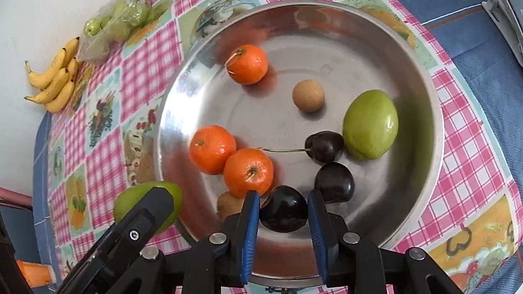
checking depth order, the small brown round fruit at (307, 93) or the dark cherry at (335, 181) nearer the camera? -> the dark cherry
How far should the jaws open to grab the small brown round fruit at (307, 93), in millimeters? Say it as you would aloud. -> twenty-five millimetres
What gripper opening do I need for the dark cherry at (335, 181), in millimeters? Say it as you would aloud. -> twenty-seven millimetres
